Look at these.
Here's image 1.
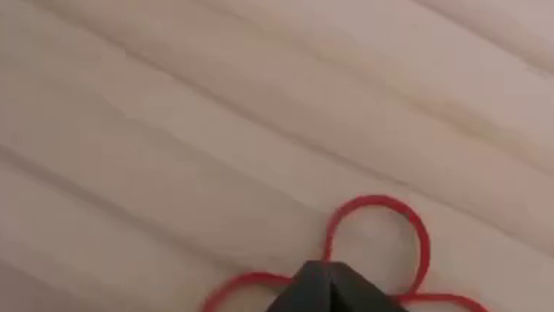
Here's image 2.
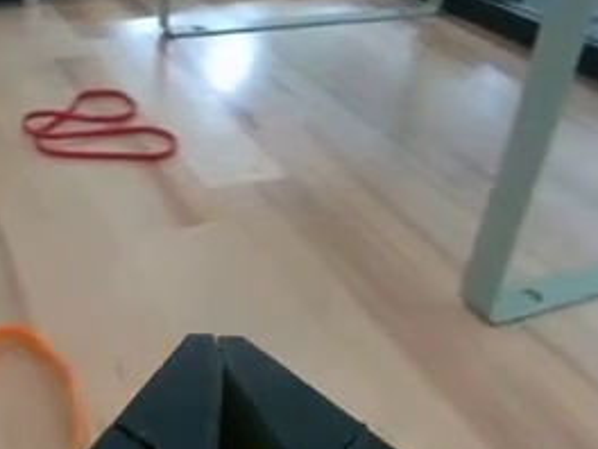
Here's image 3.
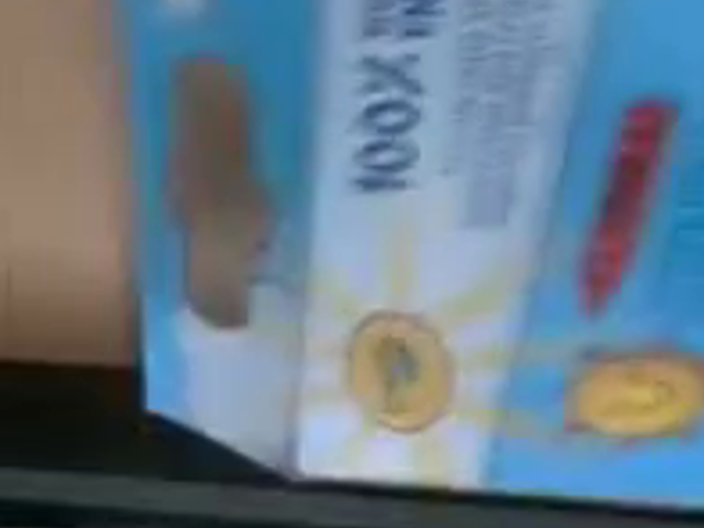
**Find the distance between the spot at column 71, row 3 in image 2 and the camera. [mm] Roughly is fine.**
535 mm.

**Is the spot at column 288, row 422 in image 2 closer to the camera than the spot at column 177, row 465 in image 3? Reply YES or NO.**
YES.

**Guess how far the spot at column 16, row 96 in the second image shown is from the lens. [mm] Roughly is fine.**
383 mm.

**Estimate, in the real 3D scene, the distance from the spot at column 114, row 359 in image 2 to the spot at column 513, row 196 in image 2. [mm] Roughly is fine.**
138 mm.

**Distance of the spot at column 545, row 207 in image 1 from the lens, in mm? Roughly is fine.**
126 mm.

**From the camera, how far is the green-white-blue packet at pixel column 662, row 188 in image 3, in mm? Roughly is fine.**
109 mm.

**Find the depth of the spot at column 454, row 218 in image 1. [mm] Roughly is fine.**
123 mm.

